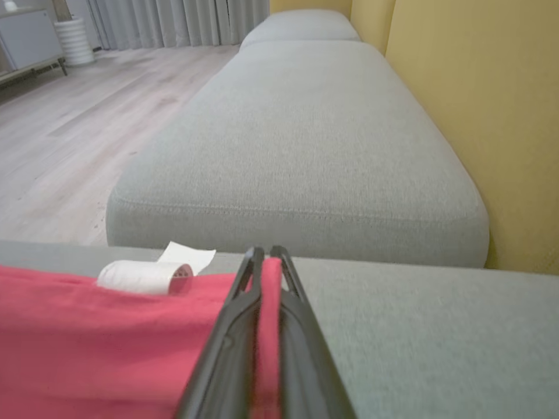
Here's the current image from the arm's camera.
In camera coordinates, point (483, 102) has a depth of 18.5 in.
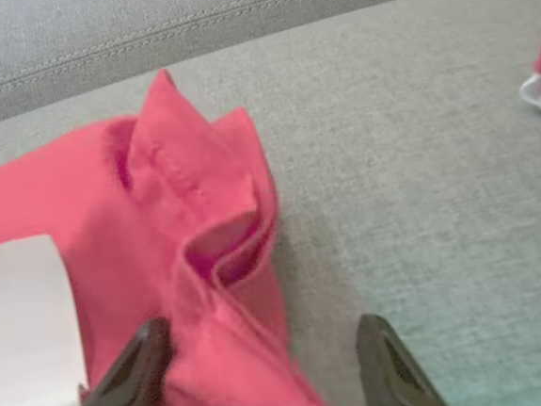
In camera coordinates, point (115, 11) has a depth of 15.1 in.
